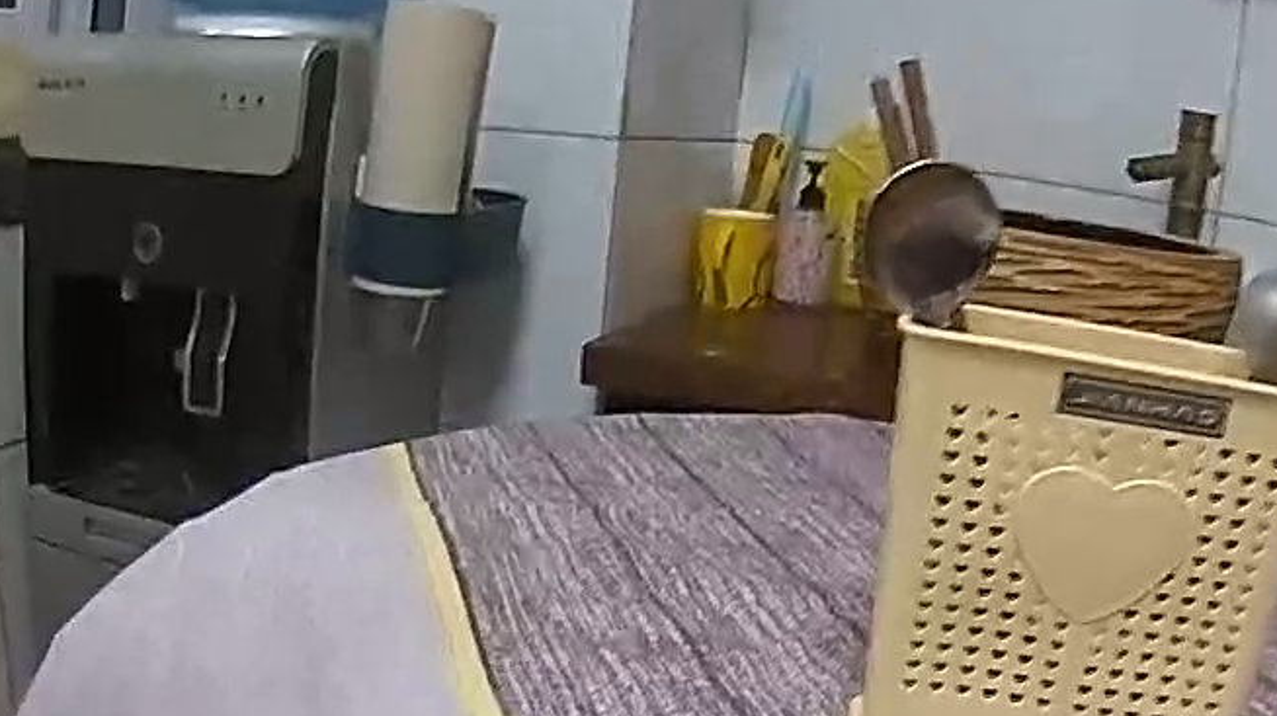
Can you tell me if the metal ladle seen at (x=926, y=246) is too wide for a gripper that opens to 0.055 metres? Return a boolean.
false

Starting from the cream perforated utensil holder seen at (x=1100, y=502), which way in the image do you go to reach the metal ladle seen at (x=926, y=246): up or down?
up

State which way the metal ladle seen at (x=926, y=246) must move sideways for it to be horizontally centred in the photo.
left

